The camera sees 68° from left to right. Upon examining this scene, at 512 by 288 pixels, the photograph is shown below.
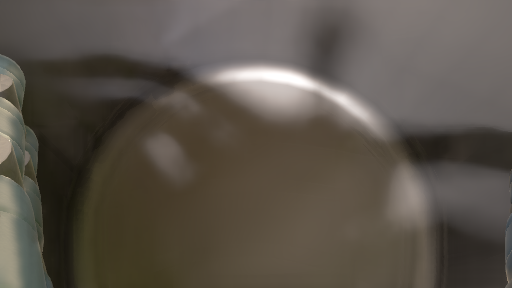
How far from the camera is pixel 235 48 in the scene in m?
0.22

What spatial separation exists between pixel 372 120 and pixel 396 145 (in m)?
0.02

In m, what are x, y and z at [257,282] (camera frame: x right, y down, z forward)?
(0.001, 0.071, 0.193)

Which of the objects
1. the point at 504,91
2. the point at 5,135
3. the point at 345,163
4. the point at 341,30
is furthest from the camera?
the point at 345,163

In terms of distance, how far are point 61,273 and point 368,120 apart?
183 mm

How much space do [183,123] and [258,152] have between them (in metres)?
0.05

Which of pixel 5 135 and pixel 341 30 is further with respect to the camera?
pixel 341 30

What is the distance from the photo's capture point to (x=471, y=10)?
5.70 inches

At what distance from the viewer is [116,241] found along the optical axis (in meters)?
0.20

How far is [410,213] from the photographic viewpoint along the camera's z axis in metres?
0.21

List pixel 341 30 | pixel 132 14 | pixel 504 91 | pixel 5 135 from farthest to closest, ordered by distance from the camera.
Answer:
pixel 341 30
pixel 132 14
pixel 504 91
pixel 5 135

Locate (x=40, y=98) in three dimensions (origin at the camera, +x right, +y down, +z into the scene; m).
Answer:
(-0.087, -0.018, 0.153)

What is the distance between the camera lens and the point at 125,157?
215mm

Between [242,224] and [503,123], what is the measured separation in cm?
12.9

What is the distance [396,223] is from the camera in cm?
20.8

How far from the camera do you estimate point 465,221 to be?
7.04 inches

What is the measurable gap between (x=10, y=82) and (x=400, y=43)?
0.16 meters

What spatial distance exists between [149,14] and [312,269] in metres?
0.15

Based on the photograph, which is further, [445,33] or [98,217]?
[98,217]

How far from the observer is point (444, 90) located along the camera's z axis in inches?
6.95

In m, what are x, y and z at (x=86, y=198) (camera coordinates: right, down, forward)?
(-0.090, 0.029, 0.200)

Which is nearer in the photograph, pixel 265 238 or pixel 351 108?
pixel 265 238

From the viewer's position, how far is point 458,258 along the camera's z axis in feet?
0.59
